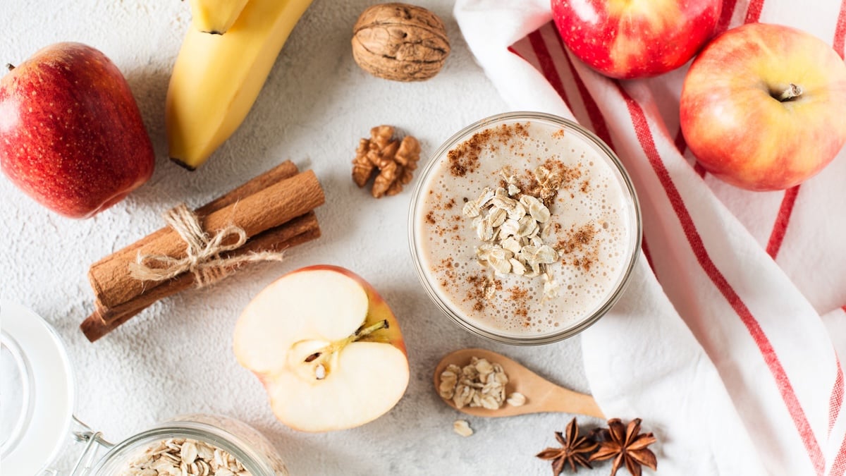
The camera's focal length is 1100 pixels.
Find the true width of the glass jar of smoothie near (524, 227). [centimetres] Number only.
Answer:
8.9
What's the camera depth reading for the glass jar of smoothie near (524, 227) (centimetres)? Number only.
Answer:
41.5
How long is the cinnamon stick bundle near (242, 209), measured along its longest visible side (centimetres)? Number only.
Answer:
11.4
